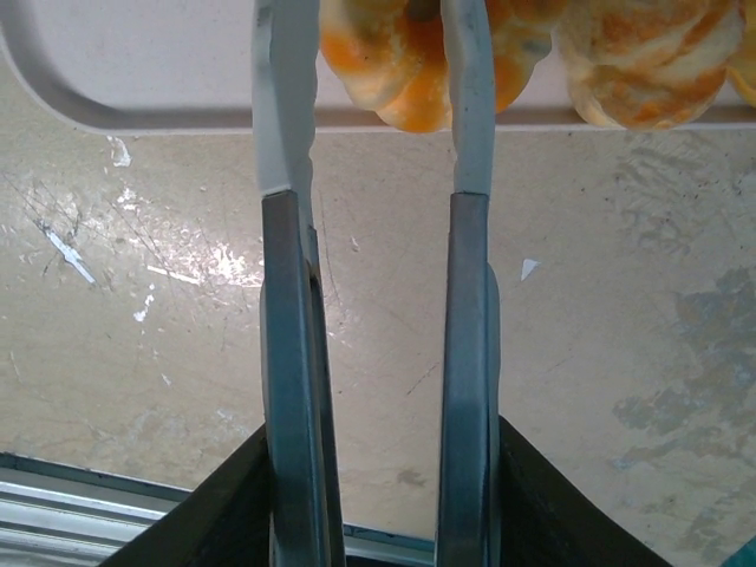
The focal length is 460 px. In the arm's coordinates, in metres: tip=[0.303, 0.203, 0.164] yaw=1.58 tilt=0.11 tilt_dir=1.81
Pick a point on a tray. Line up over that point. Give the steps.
Tray: pixel (142, 71)
Going straight down, the gripper lands at: (351, 210)
Offset right in the image ~ -0.086 m
Offset up in the image ~ 0.068 m
Image right, in the arm's axes = (cos(yaw), sin(yaw)) = (cos(1.58), sin(1.58)) = (-0.009, 1.000)
Image up, in the arm's axes = (-sin(yaw), cos(yaw)) = (-1.000, -0.009)
Move = offset right * image right + offset up * image up = -0.086 * (-0.009, 1.000) + 0.068 * (-1.000, -0.009) = (-0.067, -0.087) m
New position = tip + move = (0.303, 0.203) + (-0.067, -0.087) = (0.236, 0.116) m
Distance to move = sqrt((-0.067)**2 + (-0.087)**2) = 0.110 m
Lined up before the move (within 0.02 m)? 0.110 >= 0.02, so no
